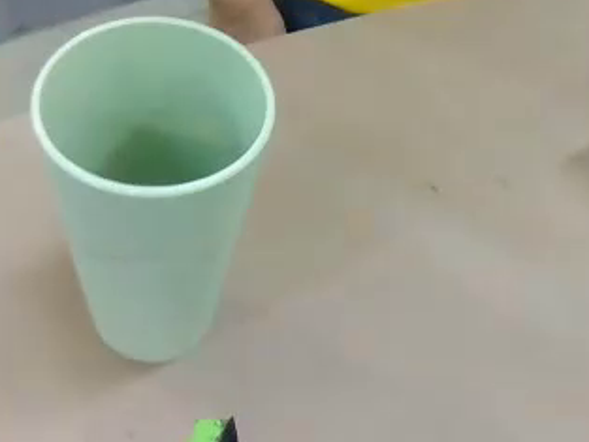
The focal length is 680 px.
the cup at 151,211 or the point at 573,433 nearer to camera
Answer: The cup at 151,211.
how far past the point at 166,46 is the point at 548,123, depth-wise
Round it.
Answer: 24 centimetres.
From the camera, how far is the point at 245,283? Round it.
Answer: 38 centimetres.
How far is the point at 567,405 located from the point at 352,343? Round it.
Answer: 13 centimetres.
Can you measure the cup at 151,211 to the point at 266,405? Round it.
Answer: 16 centimetres.
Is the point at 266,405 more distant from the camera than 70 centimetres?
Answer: No.
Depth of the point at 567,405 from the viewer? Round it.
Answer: 37 centimetres.
